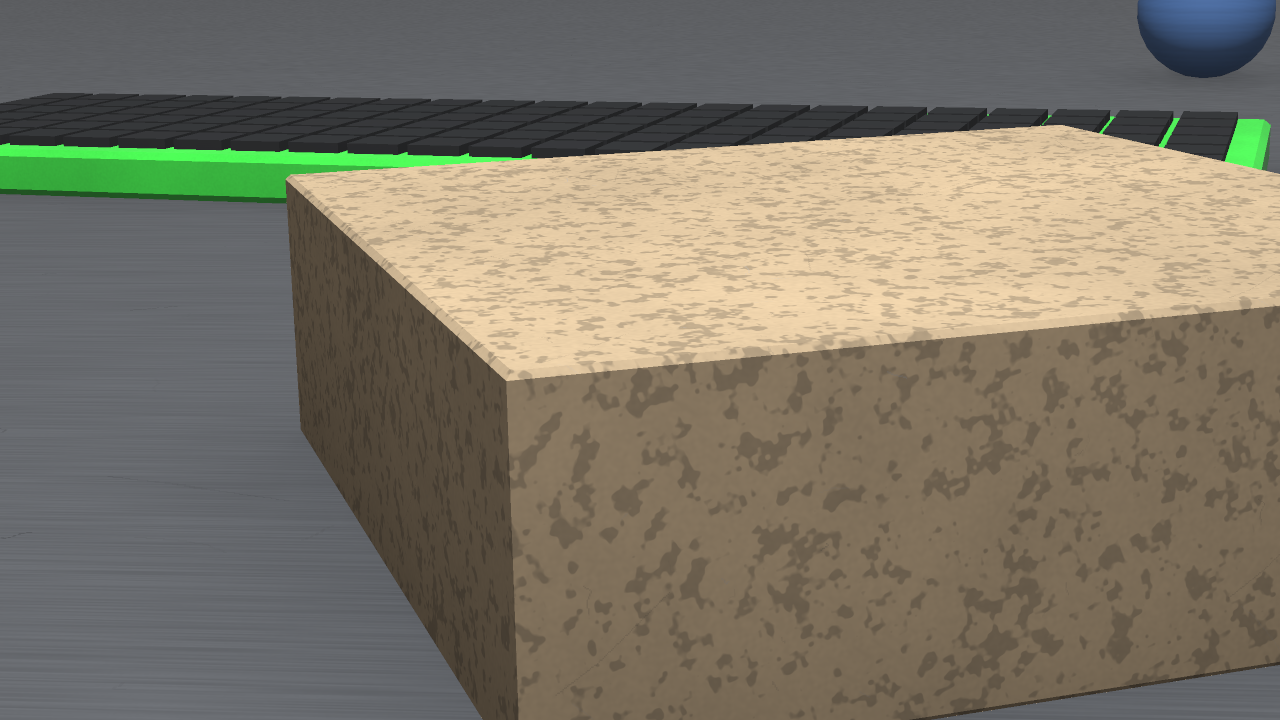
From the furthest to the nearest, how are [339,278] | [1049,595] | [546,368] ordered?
[339,278], [1049,595], [546,368]

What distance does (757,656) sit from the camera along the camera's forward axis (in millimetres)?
223

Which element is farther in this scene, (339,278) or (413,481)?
(339,278)

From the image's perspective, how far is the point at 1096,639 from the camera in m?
0.236

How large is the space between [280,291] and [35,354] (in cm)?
7.1

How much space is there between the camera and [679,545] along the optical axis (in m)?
0.217

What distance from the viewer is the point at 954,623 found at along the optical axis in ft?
0.752

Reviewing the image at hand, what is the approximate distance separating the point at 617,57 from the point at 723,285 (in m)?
0.792

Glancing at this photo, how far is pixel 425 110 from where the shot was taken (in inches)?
26.50

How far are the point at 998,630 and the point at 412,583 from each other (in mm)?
78

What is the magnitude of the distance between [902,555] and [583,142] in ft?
1.230

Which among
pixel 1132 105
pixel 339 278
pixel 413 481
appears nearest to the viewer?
pixel 413 481

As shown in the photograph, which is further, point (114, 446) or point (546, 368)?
point (114, 446)

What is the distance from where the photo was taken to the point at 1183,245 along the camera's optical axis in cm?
26.6

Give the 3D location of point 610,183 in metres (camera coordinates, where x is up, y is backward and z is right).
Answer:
(0.028, -0.327, -0.005)

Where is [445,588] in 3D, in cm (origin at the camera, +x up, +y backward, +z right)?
(-2.7, -24.6, -2.3)

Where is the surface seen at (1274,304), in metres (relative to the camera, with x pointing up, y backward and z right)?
(0.006, -0.233, 0.072)

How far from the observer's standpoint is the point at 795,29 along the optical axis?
117.1 cm

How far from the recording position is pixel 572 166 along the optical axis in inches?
13.64

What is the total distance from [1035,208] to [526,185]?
0.266 feet

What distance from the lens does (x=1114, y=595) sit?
235mm

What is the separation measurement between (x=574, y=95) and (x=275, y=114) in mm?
214

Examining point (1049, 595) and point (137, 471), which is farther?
point (137, 471)
